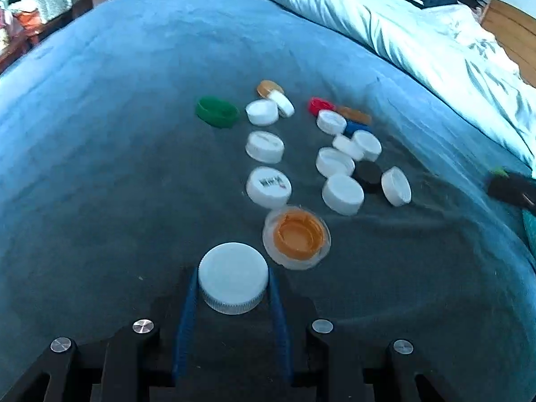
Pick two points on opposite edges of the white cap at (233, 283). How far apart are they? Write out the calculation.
True span ≈ 3.2 cm
Opposite edges: (233, 242), (233, 314)
Span in pixels = 314 - 242 = 72 px
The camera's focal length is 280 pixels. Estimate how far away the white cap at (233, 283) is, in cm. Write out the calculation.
Distance from the camera = focal length * true span / span in pixels = 280 * 3.2 / 72 = 12.4 cm
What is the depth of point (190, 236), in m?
0.16
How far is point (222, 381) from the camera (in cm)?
11.1
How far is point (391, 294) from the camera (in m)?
0.15
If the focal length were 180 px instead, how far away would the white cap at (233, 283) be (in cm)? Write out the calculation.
Distance from the camera = focal length * true span / span in pixels = 180 * 3.2 / 72 = 8.0 cm
